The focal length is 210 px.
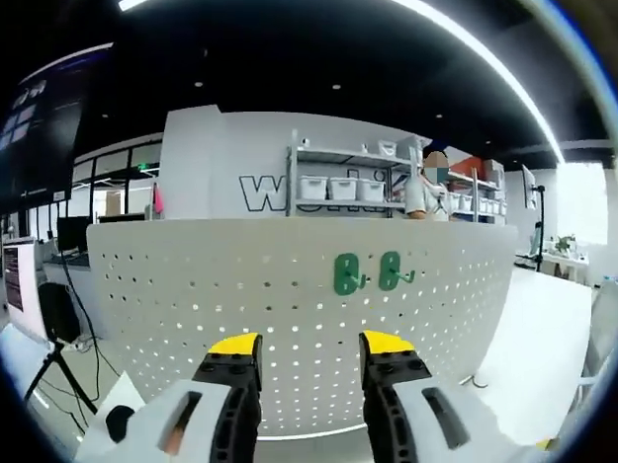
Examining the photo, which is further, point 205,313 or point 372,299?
point 372,299

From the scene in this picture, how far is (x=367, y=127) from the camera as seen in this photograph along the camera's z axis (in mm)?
2796

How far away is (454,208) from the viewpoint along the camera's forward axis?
2.534 m

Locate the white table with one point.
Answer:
(554, 330)

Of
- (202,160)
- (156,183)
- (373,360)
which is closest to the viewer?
(373,360)

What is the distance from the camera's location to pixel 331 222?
0.196 m

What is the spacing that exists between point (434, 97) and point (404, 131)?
95.0cm

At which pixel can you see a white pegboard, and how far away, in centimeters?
[188,310], 18.1 centimeters

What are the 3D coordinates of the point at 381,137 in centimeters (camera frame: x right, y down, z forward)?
(110.6, -144.7, 285.7)

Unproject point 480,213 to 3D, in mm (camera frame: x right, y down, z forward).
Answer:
(2788, -309, 2564)

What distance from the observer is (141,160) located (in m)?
2.546

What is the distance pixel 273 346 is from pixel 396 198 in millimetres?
3151

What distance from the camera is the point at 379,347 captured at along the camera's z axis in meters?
0.076

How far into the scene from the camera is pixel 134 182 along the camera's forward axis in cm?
255.4

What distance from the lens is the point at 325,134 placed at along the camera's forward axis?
8.782ft

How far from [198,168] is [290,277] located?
2.628 metres

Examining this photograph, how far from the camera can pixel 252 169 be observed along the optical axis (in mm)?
2530

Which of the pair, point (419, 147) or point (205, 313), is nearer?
point (205, 313)

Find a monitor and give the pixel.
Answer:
(12, 288)

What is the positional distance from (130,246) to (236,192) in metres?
2.499
